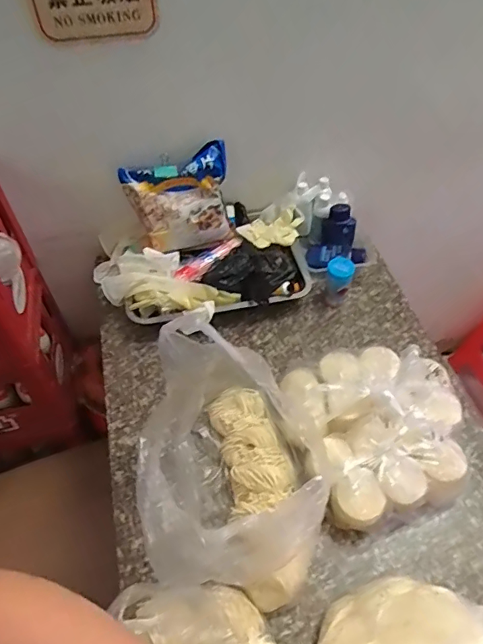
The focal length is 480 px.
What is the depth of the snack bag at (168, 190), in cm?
92.6
